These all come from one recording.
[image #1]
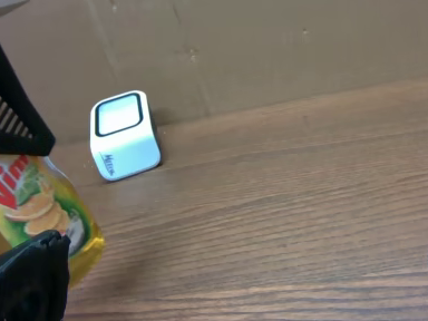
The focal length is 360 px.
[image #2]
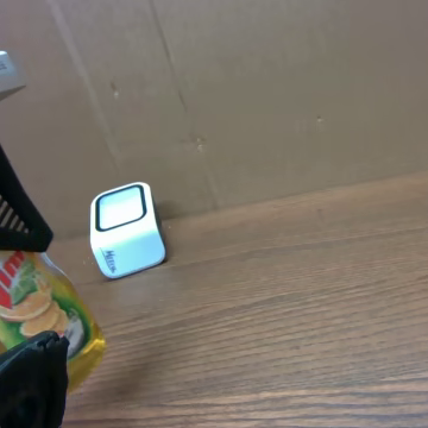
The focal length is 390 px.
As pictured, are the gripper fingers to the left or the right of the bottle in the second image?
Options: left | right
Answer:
right
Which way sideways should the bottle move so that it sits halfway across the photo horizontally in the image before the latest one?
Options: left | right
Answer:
right
